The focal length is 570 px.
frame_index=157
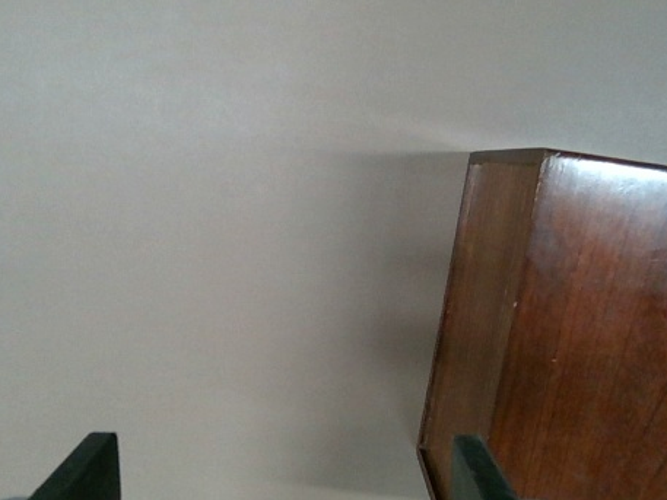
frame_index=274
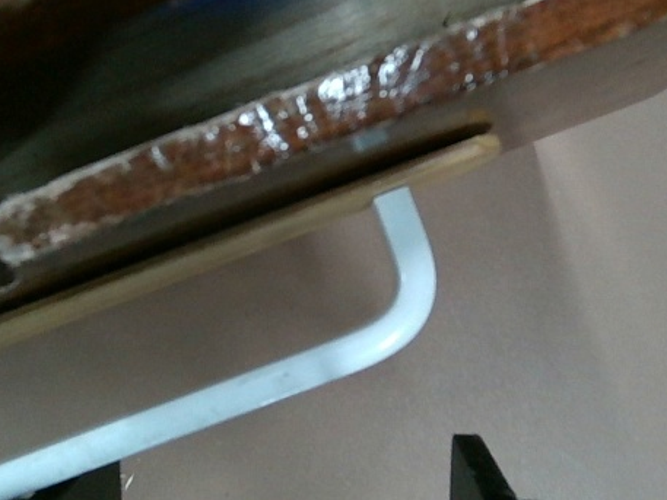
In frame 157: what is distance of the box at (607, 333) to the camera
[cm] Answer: Its depth is about 42.0 centimetres.
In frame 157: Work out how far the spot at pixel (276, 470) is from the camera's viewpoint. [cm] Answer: Estimated at 66.4 centimetres.
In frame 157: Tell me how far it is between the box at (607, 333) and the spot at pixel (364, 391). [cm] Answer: Best guess: 30.2 centimetres.
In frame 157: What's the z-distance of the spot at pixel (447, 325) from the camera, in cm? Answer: The depth is 60.3 centimetres.
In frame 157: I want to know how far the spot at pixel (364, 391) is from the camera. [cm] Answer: That's 65.0 centimetres.
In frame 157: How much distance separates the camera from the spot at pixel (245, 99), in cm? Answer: Roughly 59.9 centimetres.
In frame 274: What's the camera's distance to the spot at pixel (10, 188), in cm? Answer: 20.9 centimetres or so.
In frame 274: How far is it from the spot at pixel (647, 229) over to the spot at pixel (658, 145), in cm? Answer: Approximately 4.1 centimetres.
